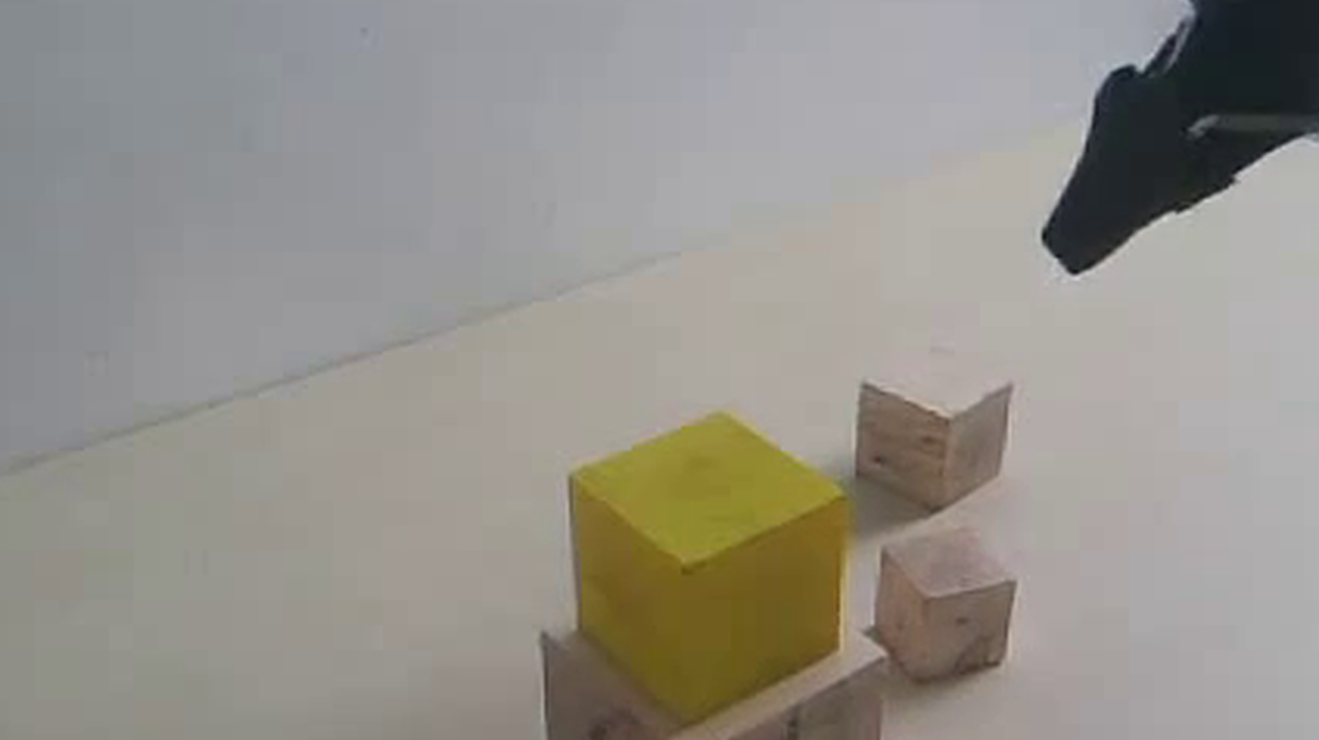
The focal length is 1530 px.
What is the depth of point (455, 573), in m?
0.643
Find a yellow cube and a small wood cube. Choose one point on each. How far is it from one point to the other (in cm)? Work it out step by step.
Yellow cube: at (707, 536), depth: about 42.7 cm
Small wood cube: at (941, 586), depth: about 57.2 cm
Difference in the image plane: about 8.8 cm
Depth difference = 57.2 - 42.7 = 14.5 cm
Straight-line distance = sqrt(difference in the image plane^2 + depth difference^2) = sqrt(8.8^2 + 14.5^2) = 17.0 cm
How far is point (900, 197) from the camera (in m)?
0.965
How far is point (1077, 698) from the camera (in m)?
0.578
